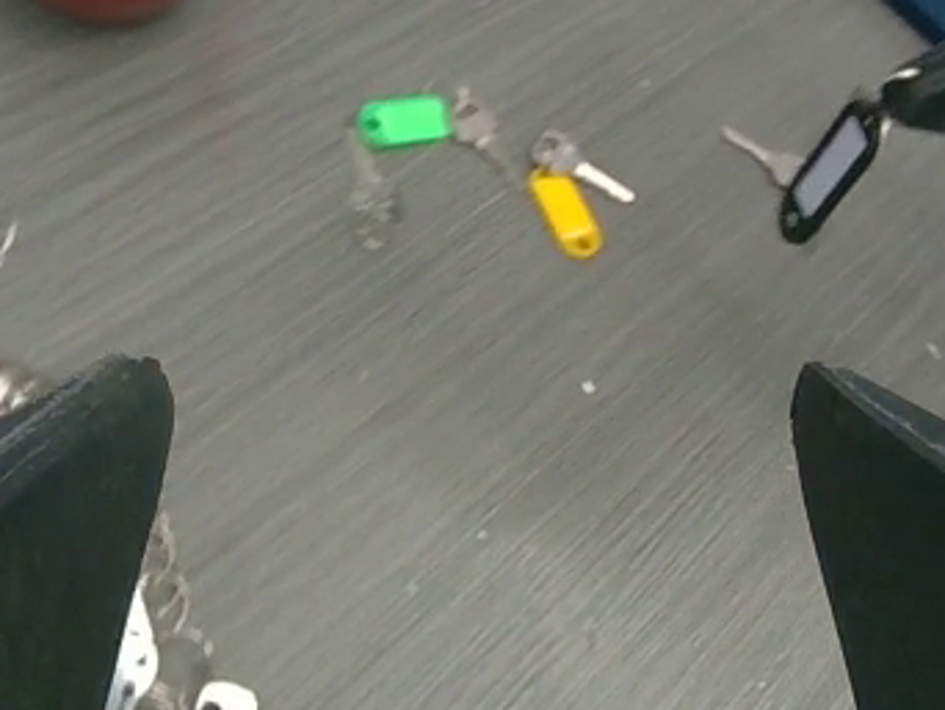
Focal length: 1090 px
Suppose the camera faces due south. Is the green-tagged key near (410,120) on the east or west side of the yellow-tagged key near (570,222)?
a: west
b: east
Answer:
b: east
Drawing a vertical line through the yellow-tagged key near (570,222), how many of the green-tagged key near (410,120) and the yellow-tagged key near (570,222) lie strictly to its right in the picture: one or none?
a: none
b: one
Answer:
a: none
